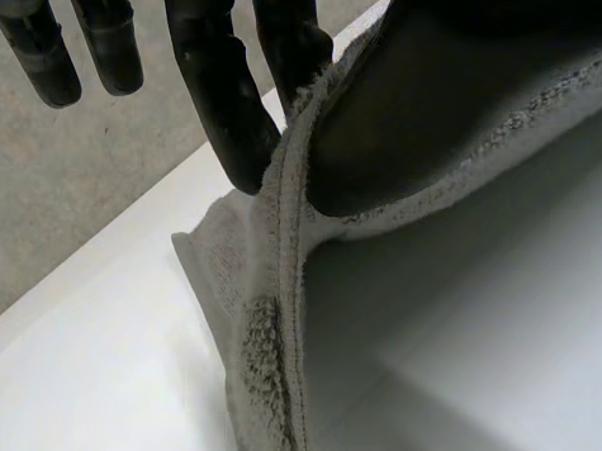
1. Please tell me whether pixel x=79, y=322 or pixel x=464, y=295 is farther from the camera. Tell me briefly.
Pixel x=79, y=322.
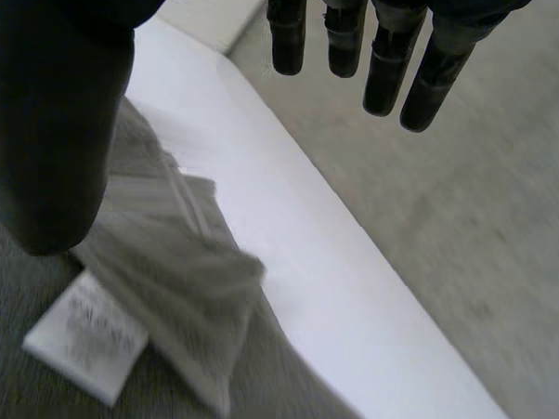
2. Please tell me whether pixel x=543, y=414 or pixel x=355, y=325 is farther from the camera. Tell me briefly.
Pixel x=543, y=414.
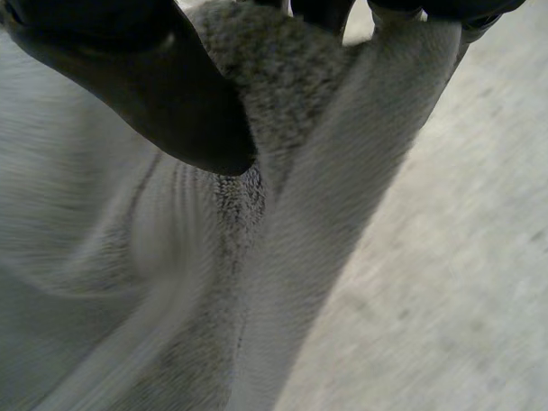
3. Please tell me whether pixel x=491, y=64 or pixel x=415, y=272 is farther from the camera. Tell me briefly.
Pixel x=491, y=64.
